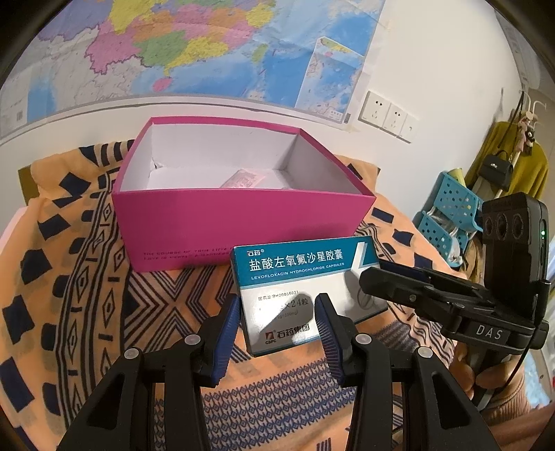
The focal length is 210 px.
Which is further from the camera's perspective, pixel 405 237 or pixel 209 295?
pixel 405 237

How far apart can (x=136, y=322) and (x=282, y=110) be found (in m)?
0.441

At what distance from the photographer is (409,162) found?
59.6 centimetres

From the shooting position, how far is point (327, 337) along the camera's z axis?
9.0 cm

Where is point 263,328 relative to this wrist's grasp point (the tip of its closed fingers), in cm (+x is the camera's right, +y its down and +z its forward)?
(-0.8, 1.4, -1.4)

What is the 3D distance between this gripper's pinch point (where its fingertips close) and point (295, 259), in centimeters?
2.8

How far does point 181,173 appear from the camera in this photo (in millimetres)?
345

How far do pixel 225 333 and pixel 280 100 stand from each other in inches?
17.07

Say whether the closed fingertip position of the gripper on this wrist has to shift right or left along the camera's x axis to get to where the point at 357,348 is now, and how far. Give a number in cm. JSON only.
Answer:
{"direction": "right", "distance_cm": 3.1}

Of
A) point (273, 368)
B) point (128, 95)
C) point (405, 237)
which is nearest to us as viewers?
point (273, 368)

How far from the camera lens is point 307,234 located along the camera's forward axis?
25.5 cm

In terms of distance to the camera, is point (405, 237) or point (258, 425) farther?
point (405, 237)

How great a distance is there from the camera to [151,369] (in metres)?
0.060

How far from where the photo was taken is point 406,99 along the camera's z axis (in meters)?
0.420

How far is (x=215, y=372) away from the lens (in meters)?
0.067

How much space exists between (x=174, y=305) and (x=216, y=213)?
0.334 feet

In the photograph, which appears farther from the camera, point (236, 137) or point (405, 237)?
point (405, 237)

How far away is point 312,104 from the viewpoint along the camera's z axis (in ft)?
1.276

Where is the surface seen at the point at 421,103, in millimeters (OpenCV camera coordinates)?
(439, -430, 437)

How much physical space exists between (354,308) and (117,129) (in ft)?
1.547

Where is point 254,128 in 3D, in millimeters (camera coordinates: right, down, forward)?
(-45, -215, 357)

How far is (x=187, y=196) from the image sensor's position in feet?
0.520

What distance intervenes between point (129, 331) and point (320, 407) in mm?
189

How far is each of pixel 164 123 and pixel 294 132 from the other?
0.817 feet

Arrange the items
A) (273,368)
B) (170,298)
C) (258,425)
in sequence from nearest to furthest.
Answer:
1. (258,425)
2. (273,368)
3. (170,298)

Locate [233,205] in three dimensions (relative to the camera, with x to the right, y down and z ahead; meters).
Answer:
(-0.040, -0.034, 0.183)

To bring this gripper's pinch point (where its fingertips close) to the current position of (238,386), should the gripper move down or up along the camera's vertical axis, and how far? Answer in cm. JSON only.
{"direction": "down", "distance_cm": 8.6}
